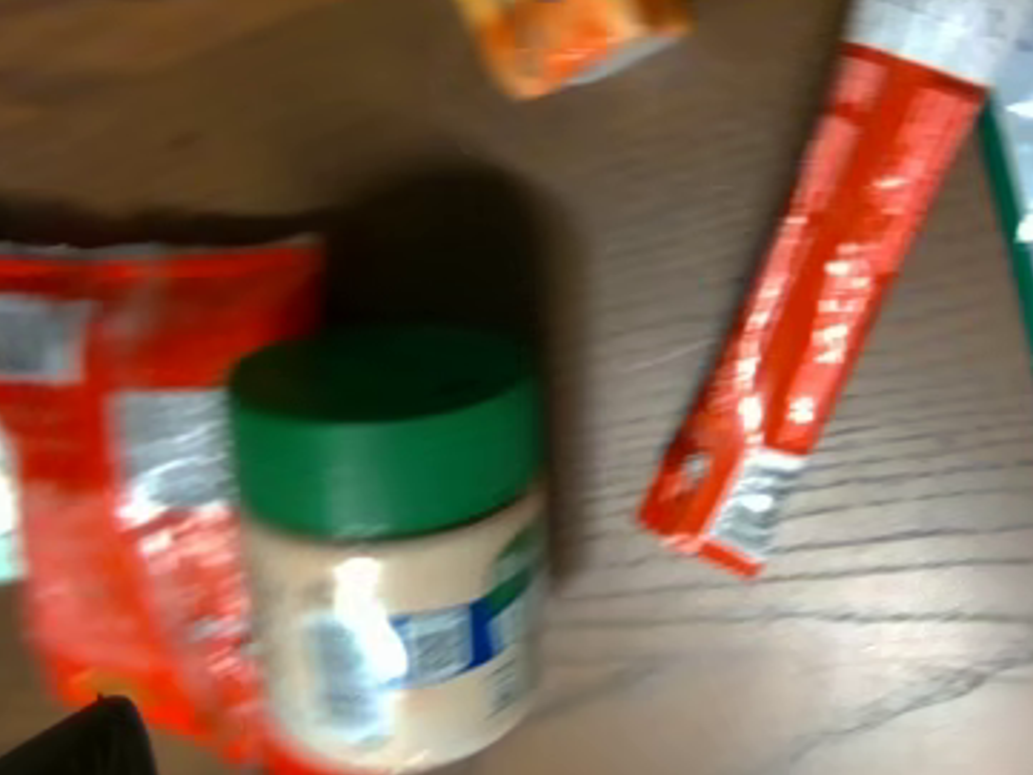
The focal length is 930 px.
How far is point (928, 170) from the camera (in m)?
0.17
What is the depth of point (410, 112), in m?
0.21
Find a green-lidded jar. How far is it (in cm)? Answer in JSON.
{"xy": [387, 413], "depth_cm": 17.4}
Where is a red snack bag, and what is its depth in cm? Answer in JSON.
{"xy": [101, 336], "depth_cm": 21.8}
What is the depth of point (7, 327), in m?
0.23
